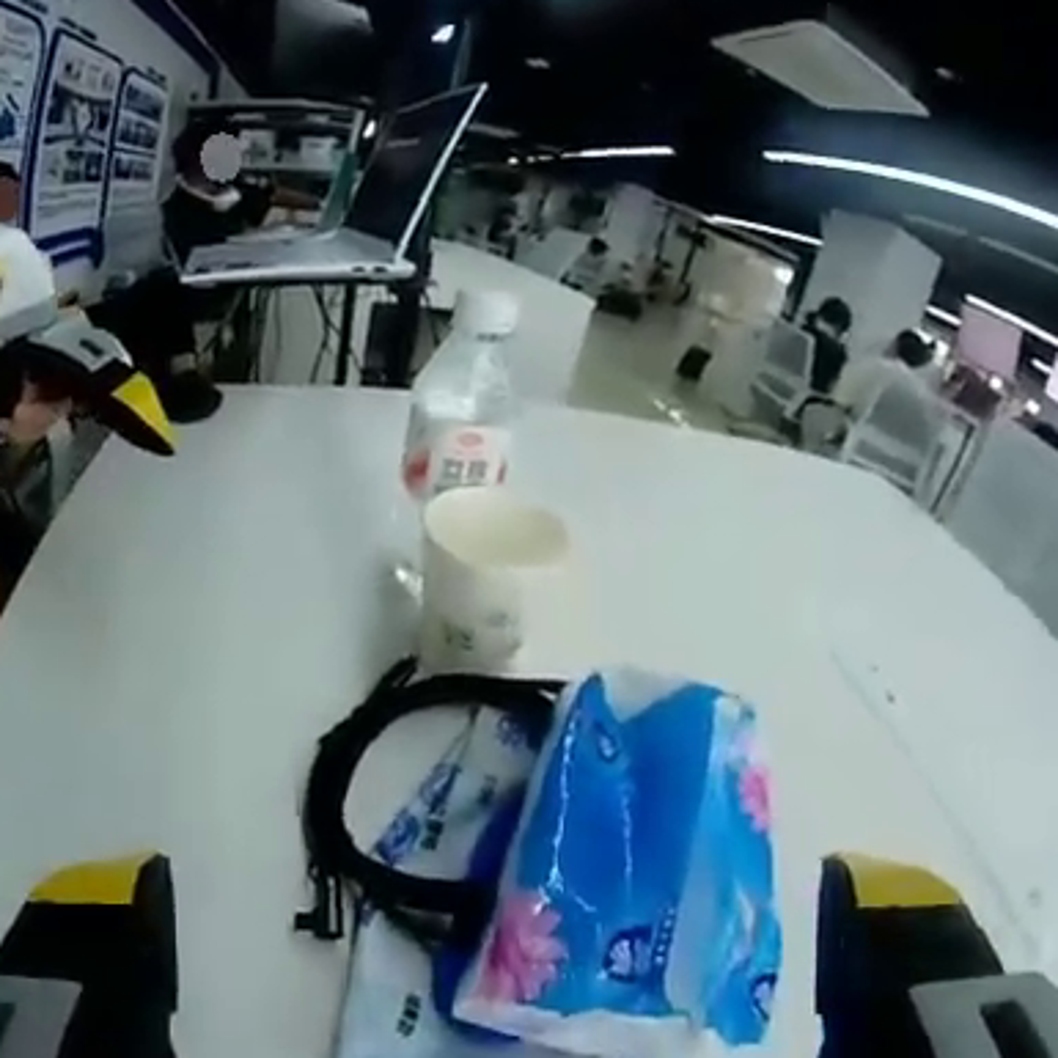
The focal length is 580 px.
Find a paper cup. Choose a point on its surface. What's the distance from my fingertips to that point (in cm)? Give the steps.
Where the fingertips would meet: pixel (531, 849), depth ≈ 12.8 cm
Paper cup: pixel (496, 548), depth ≈ 26.7 cm
Ahead = object depth − fingertip depth = 26.7 − 12.8 = 13.9 cm
Right of the fingertips ≈ -0.5 cm
Down from the fingertips ≈ -8.4 cm
Total distance = √(ahead² + right² + down²) = √(13.9² + (-0.5)² + (-8.4)²) = 16.2 cm
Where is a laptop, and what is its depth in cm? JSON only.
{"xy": [435, 127], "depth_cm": 52.1}
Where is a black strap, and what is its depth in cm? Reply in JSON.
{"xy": [435, 910], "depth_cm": 19.1}
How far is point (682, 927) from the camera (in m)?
0.138
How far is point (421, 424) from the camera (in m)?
0.293
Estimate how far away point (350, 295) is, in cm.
146.8
